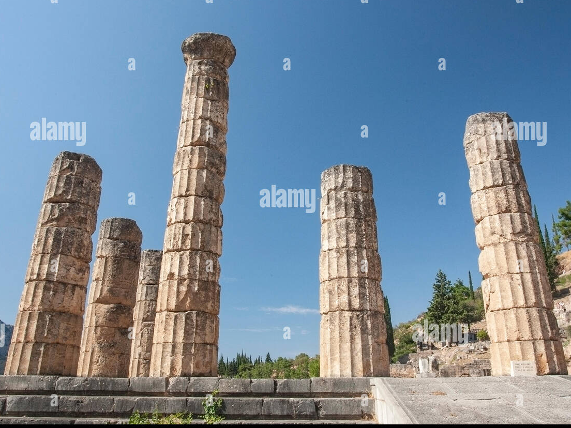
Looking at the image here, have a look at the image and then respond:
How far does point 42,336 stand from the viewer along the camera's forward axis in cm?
1123

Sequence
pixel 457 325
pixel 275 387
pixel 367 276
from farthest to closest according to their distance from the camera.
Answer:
1. pixel 457 325
2. pixel 367 276
3. pixel 275 387

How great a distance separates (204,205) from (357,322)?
5141 mm

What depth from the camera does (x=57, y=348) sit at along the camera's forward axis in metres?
11.3

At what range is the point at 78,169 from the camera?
12.9 m

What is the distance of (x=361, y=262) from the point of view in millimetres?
10826

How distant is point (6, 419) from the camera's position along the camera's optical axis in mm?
8795

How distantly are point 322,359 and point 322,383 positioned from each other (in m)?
1.28

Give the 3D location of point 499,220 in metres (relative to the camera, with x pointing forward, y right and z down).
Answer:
(11.15, 5.60, 0.18)

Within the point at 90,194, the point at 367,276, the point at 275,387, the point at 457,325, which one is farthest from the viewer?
the point at 457,325

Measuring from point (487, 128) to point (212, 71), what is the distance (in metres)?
8.30

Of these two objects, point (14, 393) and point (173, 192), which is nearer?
point (14, 393)

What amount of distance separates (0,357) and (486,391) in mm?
70131

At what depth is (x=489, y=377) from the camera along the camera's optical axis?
8.20m

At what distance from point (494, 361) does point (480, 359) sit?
21187 mm

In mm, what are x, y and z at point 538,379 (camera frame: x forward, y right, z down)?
(8036, 4806, 3139)

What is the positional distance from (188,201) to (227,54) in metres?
5.22

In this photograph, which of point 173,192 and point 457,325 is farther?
point 457,325

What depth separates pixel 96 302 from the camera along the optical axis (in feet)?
47.6

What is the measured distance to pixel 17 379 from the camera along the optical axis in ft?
32.1

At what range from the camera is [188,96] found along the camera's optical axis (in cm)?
1325

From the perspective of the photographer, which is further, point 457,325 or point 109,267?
point 457,325

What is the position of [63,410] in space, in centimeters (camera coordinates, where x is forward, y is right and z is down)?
(901, -470, 417)
